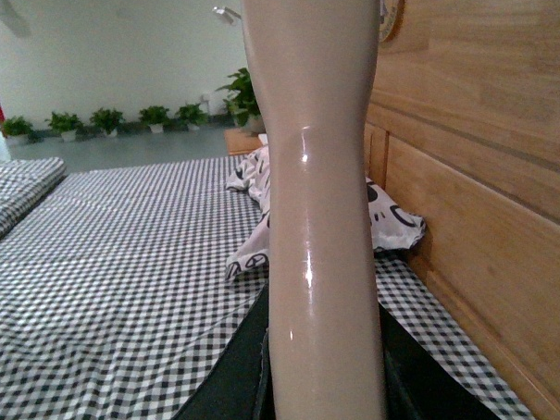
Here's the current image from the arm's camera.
Query: Between the point at (x=463, y=17) and the point at (x=221, y=170), what's closest to the camera?
Result: The point at (x=463, y=17)
Query: Which is nearest the camera out of the long pinkish handle near (x=318, y=171) and the point at (x=550, y=361)?
Result: The long pinkish handle near (x=318, y=171)
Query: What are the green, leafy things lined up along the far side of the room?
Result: Potted plants
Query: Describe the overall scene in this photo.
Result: A long, smooth, pinkish-beige object stands upright in the foreground, with black gripper parts at the bottom edge. Behind it is a wide, flat surface covered in black-and-white checked fabric, with a crumpled white cloth with black markings on it and a wooden panel along the right. Potted plants are lined up in the background in front of a pale wall.
Query: What's the distance to the point at (x=457, y=103) from the camera position (centimeters)? Roughly is fine. Say it as you would aloud.
Result: Fifty-nine centimetres
Query: I need to know which of the point at (x=12, y=164) and the point at (x=254, y=345) is farther from the camera.
Result: The point at (x=12, y=164)
